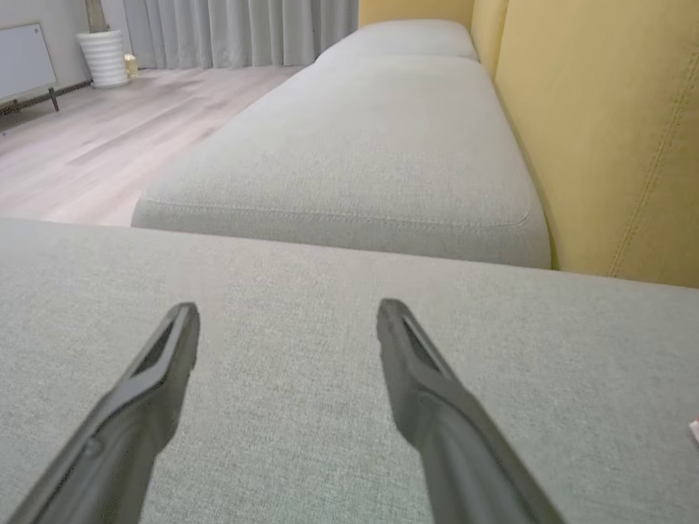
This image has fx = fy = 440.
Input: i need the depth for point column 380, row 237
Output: 53.7 centimeters.
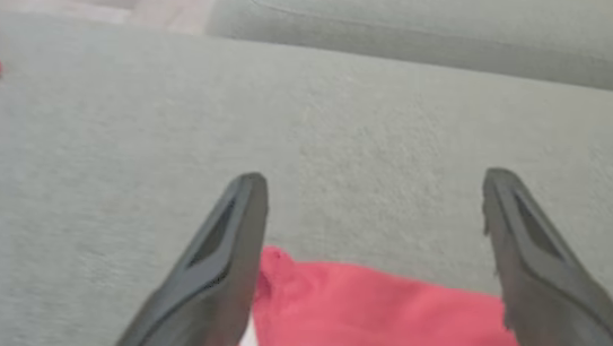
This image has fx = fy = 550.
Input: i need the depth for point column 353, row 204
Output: 26.2 centimeters.
